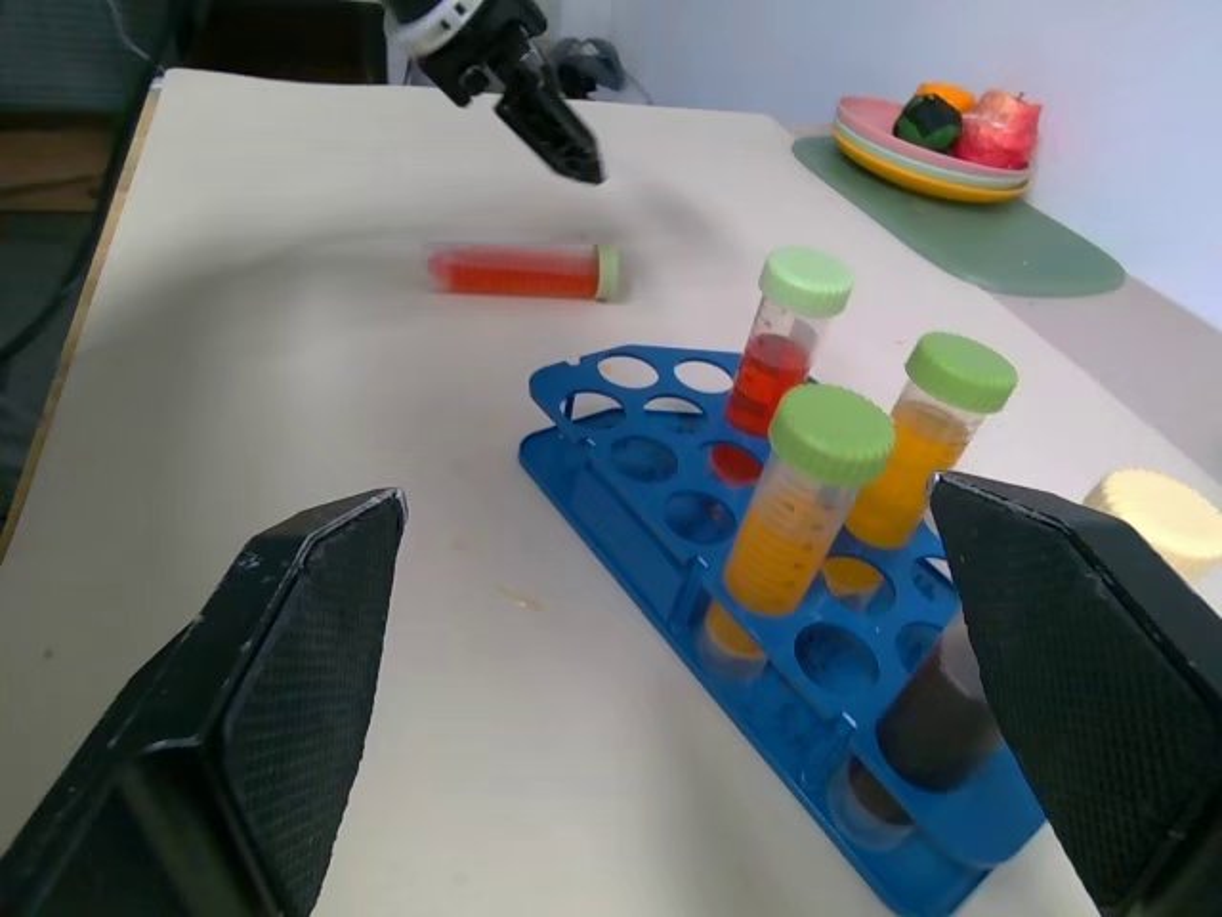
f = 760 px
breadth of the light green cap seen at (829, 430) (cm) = 3
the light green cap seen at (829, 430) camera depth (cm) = 21
